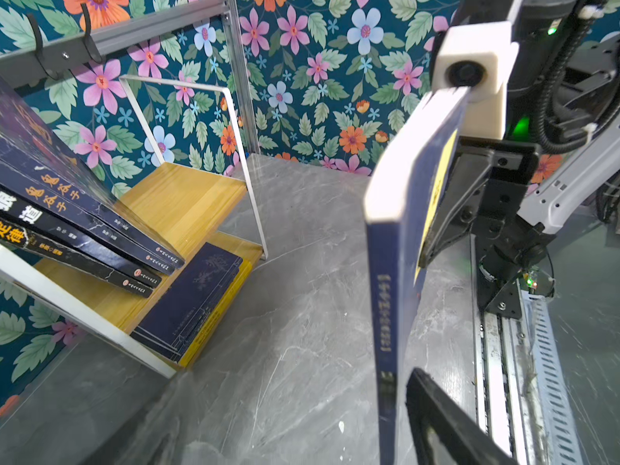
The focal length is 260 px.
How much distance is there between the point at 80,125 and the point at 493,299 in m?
0.837

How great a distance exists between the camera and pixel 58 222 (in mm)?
215

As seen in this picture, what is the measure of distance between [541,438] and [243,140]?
0.987 m

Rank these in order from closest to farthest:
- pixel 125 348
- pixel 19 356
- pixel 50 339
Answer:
1. pixel 125 348
2. pixel 19 356
3. pixel 50 339

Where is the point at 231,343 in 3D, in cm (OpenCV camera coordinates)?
(-15.0, 19.7, 49.0)

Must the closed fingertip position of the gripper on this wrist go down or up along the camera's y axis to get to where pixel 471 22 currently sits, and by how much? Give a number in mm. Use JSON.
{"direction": "up", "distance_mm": 157}

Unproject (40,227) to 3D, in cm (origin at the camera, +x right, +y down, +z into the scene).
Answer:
(-22.0, -0.4, 20.4)

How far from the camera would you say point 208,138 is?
76.7 centimetres

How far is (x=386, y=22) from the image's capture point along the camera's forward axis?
618mm

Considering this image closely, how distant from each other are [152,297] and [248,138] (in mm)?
735

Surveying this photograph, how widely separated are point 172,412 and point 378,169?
87mm

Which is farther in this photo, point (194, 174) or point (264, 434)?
point (194, 174)

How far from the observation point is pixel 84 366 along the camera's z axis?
0.465 m

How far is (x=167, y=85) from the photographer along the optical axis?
605 mm

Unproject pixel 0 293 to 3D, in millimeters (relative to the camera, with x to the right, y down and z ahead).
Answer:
(-502, 93, 404)

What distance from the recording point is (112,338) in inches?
10.85

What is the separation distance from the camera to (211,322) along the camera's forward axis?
0.465 m

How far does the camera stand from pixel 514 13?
13.9 cm

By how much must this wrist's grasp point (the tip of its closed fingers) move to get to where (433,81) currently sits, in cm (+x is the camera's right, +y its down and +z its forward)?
(7.7, -13.6, 6.5)

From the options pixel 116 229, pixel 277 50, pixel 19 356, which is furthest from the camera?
pixel 277 50

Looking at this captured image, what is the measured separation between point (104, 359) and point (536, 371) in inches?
30.01

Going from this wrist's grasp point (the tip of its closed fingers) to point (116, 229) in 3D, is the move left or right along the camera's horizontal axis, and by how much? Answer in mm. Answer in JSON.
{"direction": "left", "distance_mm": 194}

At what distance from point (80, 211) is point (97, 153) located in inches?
14.54

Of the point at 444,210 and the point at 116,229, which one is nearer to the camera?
the point at 444,210

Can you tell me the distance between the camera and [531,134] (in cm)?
20.2

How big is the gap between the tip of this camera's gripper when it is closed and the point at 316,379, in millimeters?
400

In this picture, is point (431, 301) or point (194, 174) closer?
point (194, 174)
